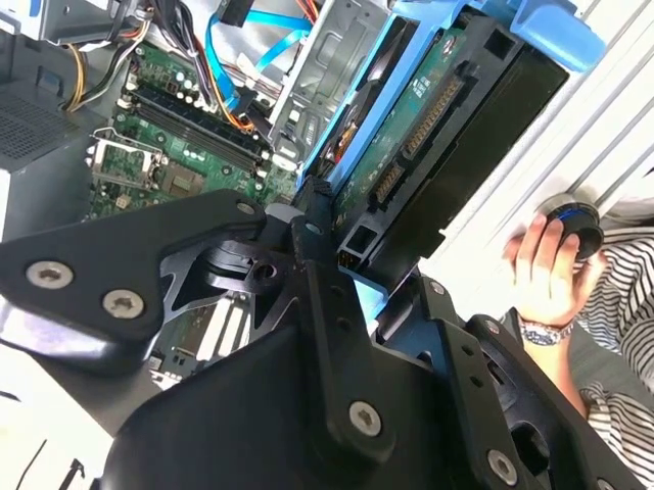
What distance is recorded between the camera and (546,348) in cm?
53.8

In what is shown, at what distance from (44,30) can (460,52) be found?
0.27 m

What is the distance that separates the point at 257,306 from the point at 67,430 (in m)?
0.05

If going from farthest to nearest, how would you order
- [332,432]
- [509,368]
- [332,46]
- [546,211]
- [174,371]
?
[546,211]
[174,371]
[332,46]
[509,368]
[332,432]

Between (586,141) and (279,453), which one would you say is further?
(586,141)

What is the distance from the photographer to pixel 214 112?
39.3 centimetres

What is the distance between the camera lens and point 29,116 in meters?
0.36

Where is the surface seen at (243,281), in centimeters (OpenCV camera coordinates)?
(-2.2, 1.0, 10.8)

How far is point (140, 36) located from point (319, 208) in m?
0.33

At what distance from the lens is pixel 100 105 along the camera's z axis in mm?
417

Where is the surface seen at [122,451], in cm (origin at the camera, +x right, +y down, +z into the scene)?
(-2.6, 2.7, 5.2)

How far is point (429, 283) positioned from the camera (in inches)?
4.97

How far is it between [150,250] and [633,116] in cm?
50.7

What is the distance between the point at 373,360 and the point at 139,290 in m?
0.04

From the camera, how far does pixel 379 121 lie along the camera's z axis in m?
0.13

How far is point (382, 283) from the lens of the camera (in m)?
0.13

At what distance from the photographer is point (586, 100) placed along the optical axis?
1.348 feet

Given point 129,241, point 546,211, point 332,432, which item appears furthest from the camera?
point 546,211

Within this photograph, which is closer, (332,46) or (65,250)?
(65,250)

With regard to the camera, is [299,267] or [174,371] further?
[174,371]

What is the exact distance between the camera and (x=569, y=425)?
88 millimetres

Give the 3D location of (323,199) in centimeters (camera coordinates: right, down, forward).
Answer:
(-0.1, -1.5, 14.2)

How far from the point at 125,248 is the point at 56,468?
5.207 feet
